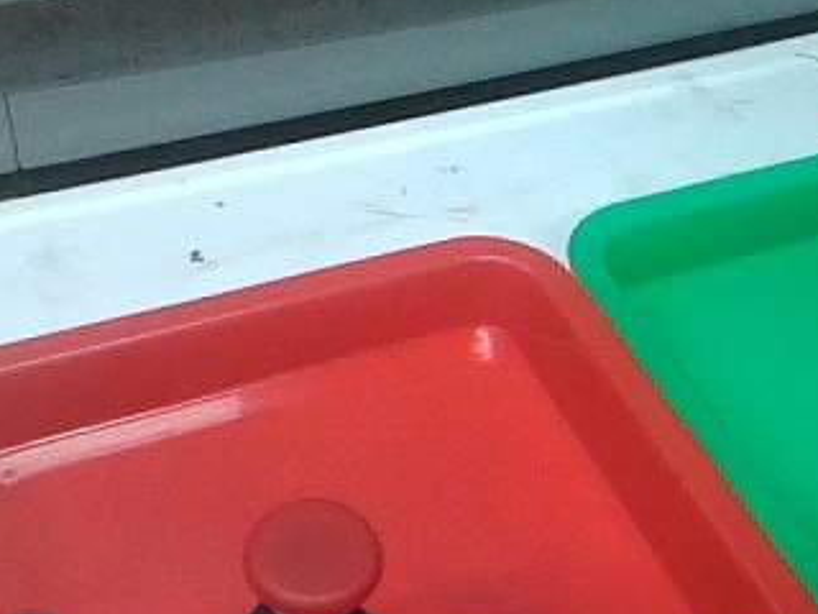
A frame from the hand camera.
A gripper closing on the round red cap at pixel x=313, y=558 needs an opening of about 4 cm.
The range from the camera to the round red cap at pixel x=313, y=558 is 34 cm.
